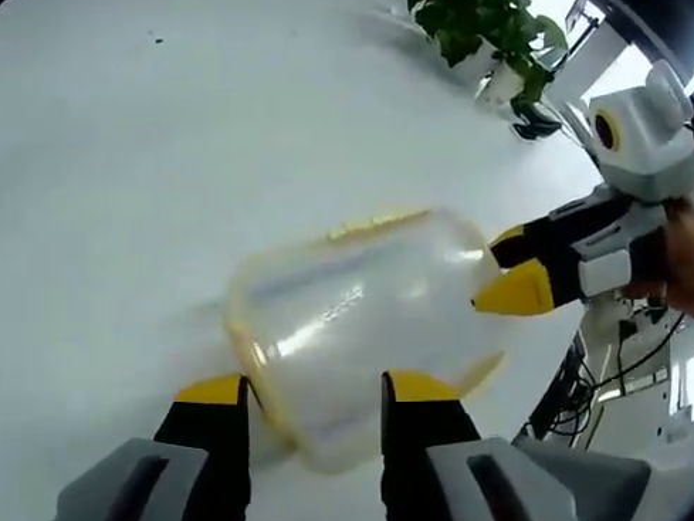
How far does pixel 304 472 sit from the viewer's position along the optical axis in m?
0.160

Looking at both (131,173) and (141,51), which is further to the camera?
(141,51)

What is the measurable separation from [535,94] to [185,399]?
748 millimetres

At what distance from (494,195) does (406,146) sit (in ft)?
0.501

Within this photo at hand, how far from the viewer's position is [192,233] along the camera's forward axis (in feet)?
0.631

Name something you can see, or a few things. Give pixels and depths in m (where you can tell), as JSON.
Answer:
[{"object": "white table", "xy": [98, 161], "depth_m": 0.174}, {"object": "clear container", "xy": [361, 324]}]

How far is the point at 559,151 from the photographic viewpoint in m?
0.708

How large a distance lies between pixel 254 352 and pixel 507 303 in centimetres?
15.4

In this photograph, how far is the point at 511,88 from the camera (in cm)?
50.3

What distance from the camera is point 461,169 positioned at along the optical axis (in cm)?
37.0

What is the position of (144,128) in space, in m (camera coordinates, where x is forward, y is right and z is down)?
(0.203, -0.180, -0.114)

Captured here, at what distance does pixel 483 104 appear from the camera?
0.540m

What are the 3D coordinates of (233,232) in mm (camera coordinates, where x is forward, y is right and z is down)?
(207, -82, -20)

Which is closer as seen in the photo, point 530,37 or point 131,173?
point 131,173

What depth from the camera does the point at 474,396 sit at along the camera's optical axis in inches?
9.34

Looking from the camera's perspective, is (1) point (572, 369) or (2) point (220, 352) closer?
(2) point (220, 352)

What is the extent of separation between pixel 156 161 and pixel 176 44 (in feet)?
0.681

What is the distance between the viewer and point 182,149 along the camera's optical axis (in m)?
0.212
